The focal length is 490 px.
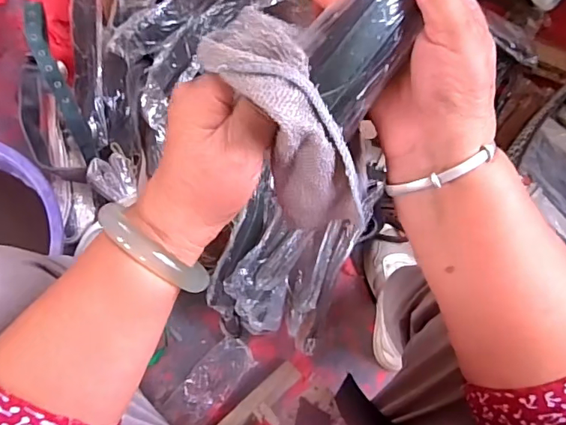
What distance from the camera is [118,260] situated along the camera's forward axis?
0.866ft

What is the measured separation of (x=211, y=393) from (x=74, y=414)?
521 millimetres

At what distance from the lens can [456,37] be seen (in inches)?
9.27

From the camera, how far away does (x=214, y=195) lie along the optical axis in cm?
25.7

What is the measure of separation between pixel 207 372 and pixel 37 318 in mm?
528

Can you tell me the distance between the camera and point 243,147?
248 millimetres

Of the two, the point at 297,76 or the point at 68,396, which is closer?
the point at 297,76

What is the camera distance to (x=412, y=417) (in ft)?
1.320

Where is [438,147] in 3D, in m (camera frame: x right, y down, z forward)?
(0.083, -0.035, 0.258)

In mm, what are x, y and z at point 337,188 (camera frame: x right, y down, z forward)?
(32, -14, 283)

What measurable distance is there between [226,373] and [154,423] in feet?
1.188

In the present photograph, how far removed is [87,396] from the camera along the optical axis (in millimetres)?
269

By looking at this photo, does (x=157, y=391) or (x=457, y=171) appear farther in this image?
(x=157, y=391)

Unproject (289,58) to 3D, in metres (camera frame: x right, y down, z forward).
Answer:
(0.003, -0.075, 0.239)

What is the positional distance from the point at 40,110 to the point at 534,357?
74.8 centimetres

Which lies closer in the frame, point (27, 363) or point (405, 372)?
point (27, 363)

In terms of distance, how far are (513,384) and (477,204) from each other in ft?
0.393

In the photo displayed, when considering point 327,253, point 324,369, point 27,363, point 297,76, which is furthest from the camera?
point 324,369

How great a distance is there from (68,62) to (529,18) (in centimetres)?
78.9

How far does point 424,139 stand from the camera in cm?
26.0

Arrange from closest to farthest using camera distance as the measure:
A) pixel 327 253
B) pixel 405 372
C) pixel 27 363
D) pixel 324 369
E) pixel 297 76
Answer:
pixel 297 76
pixel 27 363
pixel 405 372
pixel 327 253
pixel 324 369

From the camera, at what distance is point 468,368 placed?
31.8cm

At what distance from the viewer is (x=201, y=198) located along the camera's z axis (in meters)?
0.257
